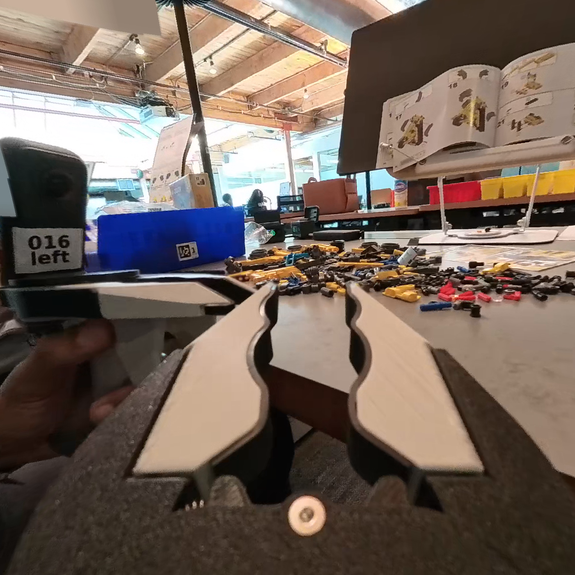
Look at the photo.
Input: Estimate the camera's range to the open instruction booklet at (508, 105). (Unit: cm) Answer in a sentence.
Output: The distance between the lens and the open instruction booklet at (508, 105) is 46.8 cm.
Input: Estimate the camera's range to point (217, 438). (Unit: cm) Answer in a sentence.
Output: The distance between the lens and point (217, 438) is 6.7 cm.
Input: Estimate the camera's range to point (25, 517). (Unit: cm) Answer in a sentence.
Output: The distance between the lens and point (25, 517) is 22.3 cm.
Input: Estimate the camera's range to point (237, 252). (Unit: cm) Answer in a sentence.
Output: The distance between the lens and point (237, 252) is 69.2 cm.
Input: Estimate the camera's range to point (86, 301). (Unit: cm) Answer in a sentence.
Output: The distance between the lens and point (86, 301) is 16.0 cm.
